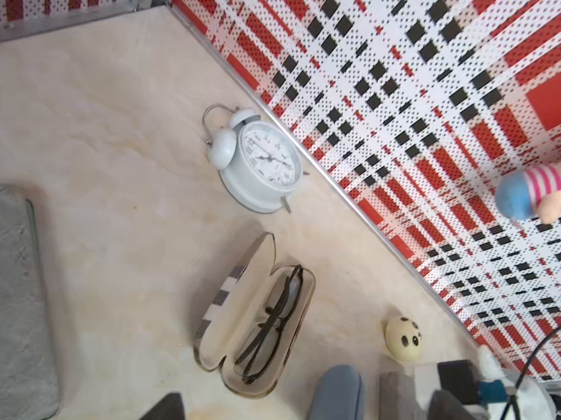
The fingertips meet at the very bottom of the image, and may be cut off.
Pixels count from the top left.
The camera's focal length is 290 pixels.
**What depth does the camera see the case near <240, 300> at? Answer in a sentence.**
Seen from the camera, the case near <240, 300> lies at a depth of 0.317 m.

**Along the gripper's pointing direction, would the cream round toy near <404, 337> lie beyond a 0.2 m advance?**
Yep.

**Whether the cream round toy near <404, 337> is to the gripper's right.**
Yep.

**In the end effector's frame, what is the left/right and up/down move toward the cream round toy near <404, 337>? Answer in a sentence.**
The sideways and vertical offset from the gripper's axis to the cream round toy near <404, 337> is 0.161 m right and 0.245 m down.

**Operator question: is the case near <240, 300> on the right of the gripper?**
Nope.

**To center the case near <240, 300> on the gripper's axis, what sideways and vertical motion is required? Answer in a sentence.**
The alignment correction needed for the case near <240, 300> in the gripper frame is 0.071 m left and 0.106 m down.

